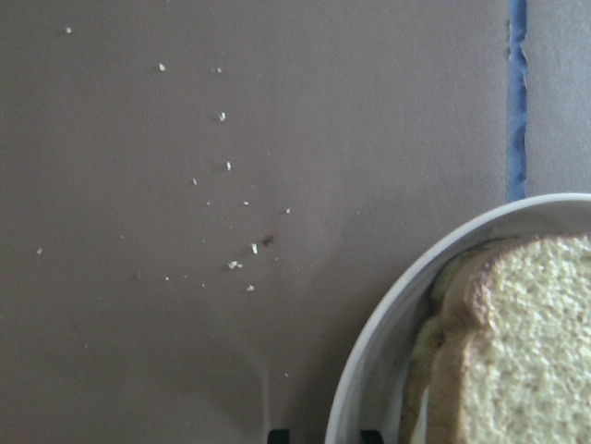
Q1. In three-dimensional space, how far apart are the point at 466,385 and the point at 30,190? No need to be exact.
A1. About 16 centimetres, straight-line.

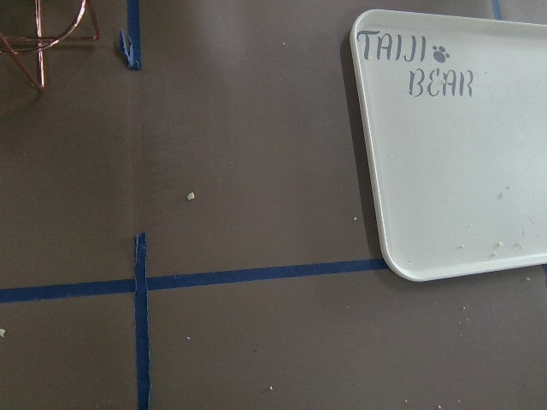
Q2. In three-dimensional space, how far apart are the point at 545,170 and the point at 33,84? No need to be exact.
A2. About 50 centimetres, straight-line.

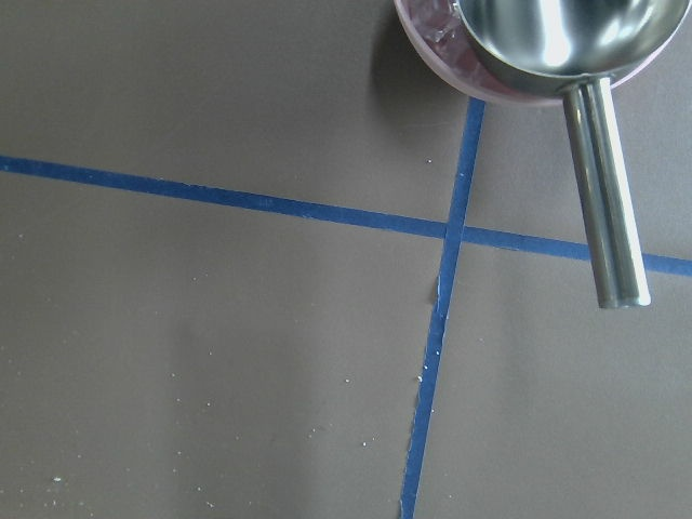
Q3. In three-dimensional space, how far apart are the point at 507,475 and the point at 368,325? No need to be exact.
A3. About 13 centimetres, straight-line.

